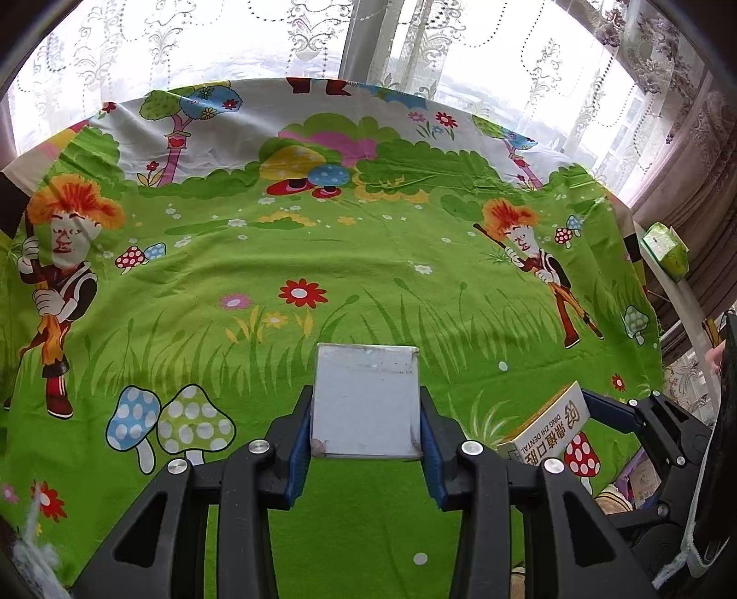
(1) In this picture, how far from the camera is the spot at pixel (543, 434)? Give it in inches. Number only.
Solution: 5
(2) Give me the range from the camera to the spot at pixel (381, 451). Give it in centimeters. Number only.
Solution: 9
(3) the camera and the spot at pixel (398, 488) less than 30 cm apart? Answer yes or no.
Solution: Yes.
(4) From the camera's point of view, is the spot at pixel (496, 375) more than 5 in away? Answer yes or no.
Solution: Yes.
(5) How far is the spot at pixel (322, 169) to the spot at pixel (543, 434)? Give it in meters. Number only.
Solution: 0.38
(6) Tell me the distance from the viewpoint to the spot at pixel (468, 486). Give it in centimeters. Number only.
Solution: 7
